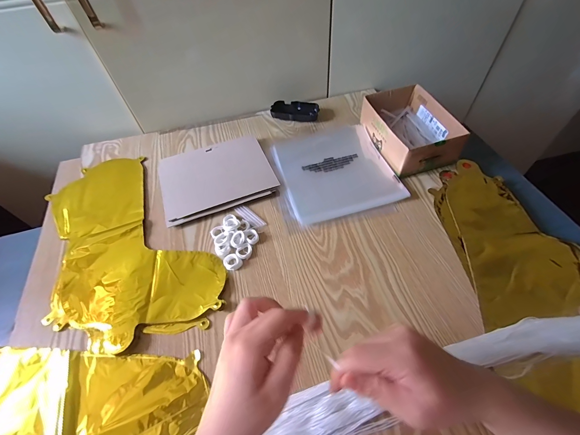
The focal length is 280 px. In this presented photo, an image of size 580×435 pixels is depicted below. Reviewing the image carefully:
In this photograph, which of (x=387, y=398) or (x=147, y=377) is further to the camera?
(x=147, y=377)

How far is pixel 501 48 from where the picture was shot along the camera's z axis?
2.538ft

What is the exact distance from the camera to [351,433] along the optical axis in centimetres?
31.7

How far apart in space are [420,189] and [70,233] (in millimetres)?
649

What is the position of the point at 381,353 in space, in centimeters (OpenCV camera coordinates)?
(6.7, 9.8, 20.3)

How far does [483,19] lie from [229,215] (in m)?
0.854

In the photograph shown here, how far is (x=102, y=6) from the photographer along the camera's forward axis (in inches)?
18.78

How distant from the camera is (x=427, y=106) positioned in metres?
0.584

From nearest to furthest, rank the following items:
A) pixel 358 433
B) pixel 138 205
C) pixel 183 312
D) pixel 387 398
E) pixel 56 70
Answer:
pixel 387 398 → pixel 358 433 → pixel 183 312 → pixel 138 205 → pixel 56 70

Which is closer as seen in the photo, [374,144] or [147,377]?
[147,377]

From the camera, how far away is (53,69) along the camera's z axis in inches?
25.48

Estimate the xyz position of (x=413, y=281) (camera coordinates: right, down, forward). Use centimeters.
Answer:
(18.5, 9.6, 41.9)

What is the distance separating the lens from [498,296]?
1.306 ft

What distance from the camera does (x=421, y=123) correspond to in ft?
1.948

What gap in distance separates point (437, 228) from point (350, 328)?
0.752 ft

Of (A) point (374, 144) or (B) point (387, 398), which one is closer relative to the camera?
(B) point (387, 398)

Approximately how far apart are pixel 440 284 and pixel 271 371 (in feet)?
1.040

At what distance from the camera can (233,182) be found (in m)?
0.554

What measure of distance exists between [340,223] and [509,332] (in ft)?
0.881

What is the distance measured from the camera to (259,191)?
0.533 m

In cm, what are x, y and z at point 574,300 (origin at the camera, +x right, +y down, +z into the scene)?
(40.1, 11.8, 39.6)

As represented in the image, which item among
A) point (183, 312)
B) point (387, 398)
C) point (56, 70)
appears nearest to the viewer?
point (387, 398)

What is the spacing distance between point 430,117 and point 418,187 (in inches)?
6.62
